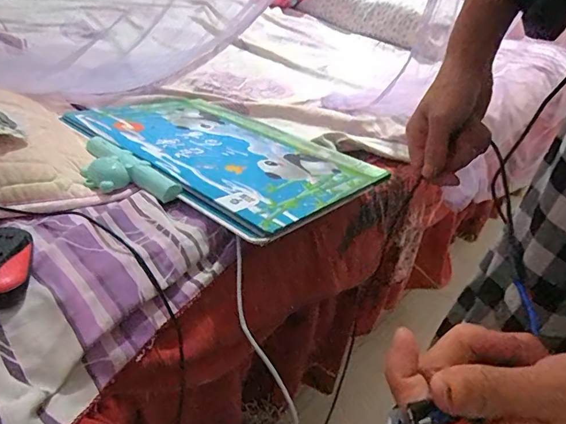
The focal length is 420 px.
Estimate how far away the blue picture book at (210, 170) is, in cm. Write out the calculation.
Edge pixels: (62, 116), (388, 176)
Actual size ≈ 44.5 cm
Size in the image = √((388 − 62)² + (176 − 116)²) = 331 px
Depth = focal length × actual size / size in the image = 420 × 44.5 / 331 = 56.5 cm
